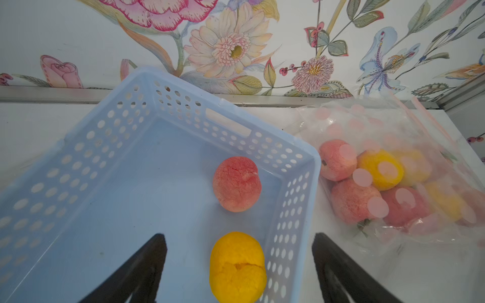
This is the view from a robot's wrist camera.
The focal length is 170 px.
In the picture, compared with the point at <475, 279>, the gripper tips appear higher.
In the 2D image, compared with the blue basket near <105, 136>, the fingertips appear lower.
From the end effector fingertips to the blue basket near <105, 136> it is 196 mm.
